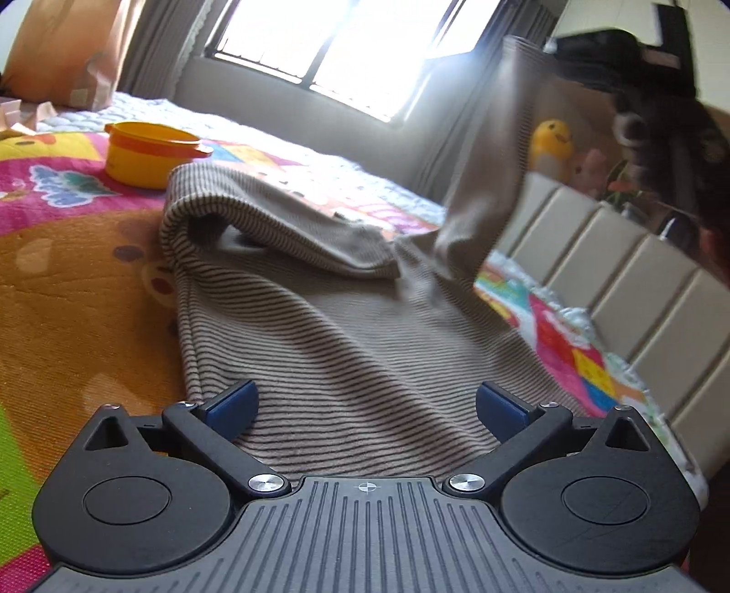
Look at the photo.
The straight-line distance between the yellow bowl at pixel (151,155) and the striped brown garment at pixel (347,347) is 29 centimeters.
From where the picture was taken, the striped brown garment at pixel (347,347) is about 20 centimeters away.
The z-distance from the camera to the yellow bowl at pixel (151,155) is 28 centimeters.
